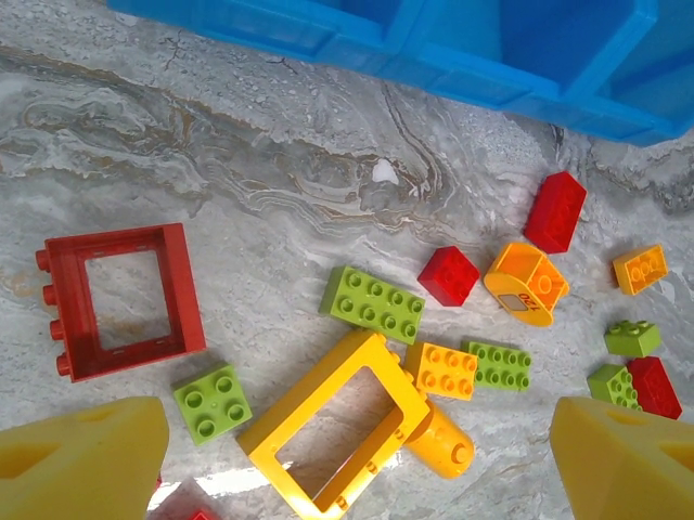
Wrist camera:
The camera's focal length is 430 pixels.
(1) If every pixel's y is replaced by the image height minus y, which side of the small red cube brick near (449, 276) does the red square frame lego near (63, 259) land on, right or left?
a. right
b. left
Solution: b
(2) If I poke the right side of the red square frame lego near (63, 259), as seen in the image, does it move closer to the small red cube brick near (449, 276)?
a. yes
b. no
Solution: b
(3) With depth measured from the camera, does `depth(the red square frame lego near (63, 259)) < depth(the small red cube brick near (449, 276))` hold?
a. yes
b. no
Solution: a
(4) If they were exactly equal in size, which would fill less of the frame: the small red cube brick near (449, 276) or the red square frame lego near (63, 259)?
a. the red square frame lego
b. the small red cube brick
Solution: b
